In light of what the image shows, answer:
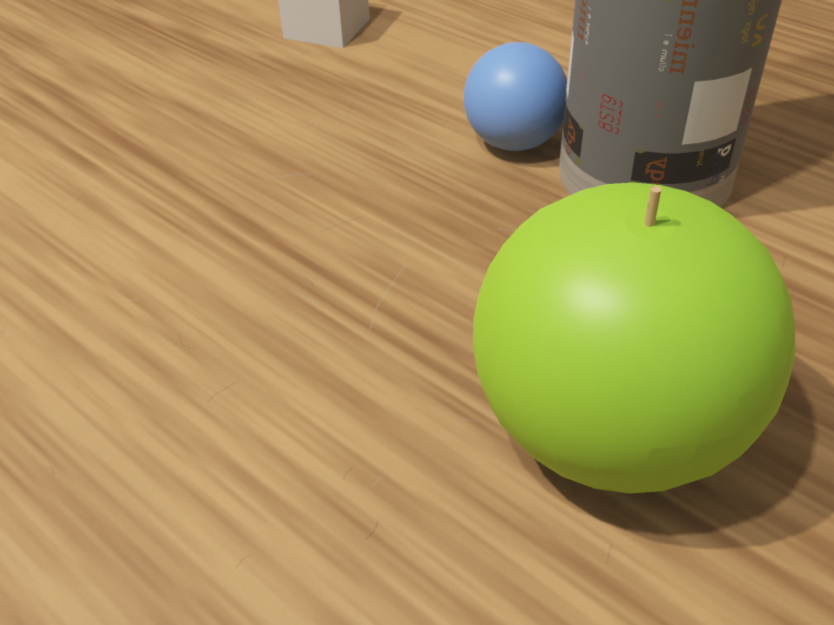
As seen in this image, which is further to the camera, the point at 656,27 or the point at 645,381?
the point at 656,27

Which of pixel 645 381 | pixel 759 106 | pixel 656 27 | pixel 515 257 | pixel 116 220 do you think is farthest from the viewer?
pixel 759 106

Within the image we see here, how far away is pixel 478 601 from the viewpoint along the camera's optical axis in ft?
0.754

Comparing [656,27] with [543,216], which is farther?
[656,27]

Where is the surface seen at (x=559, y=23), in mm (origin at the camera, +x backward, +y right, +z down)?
(-458, 73, -147)

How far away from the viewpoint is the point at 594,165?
1.089ft

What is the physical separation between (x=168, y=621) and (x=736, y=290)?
16.1 centimetres

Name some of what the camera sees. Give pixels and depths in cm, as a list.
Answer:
- ball (515, 96): 34.5 cm

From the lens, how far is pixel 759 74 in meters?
0.309

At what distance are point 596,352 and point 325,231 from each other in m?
0.161

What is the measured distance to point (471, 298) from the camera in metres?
0.312

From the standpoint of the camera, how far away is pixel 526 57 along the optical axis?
0.348m

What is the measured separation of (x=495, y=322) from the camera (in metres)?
0.225

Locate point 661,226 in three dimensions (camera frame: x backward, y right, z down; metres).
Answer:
(-0.215, 0.058, -0.020)

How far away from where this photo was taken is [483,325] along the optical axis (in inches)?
9.13

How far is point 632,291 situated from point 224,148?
23.1cm

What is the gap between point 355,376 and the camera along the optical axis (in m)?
0.287

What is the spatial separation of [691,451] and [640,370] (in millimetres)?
26
